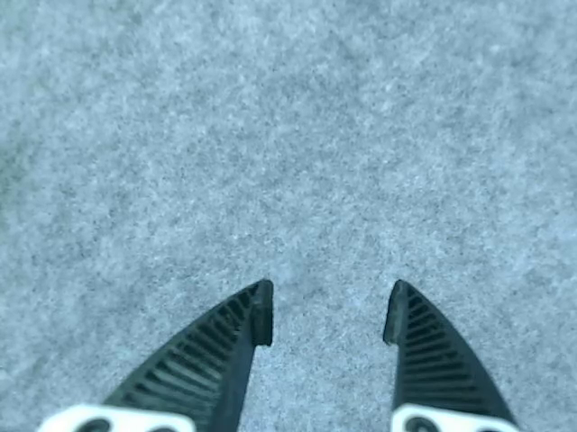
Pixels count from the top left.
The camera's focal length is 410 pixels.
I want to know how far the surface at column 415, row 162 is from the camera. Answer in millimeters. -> ~160 mm
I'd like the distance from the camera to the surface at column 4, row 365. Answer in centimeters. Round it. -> ~18 cm
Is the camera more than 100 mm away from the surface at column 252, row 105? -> yes
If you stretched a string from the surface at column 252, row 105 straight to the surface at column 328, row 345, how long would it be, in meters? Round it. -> ~0.10 m
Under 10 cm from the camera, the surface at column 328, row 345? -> no
